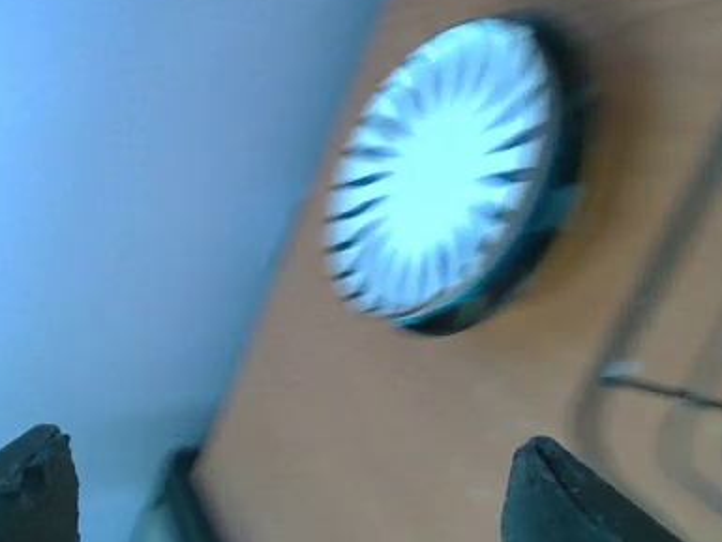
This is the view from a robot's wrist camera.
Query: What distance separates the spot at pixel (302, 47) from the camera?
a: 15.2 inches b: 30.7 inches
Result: b
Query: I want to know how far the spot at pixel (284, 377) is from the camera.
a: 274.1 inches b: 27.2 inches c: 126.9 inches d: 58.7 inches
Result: b
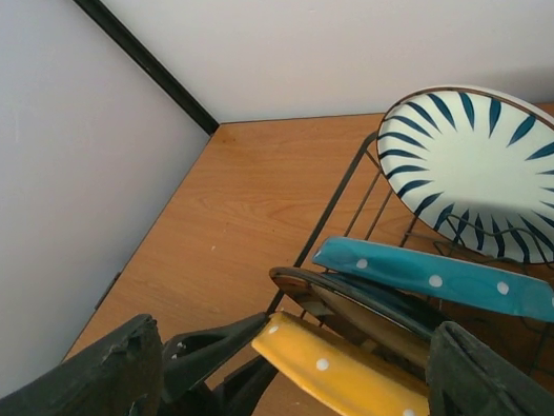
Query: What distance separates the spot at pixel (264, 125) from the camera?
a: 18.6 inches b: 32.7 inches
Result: b
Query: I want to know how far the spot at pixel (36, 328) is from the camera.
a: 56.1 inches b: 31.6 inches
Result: b
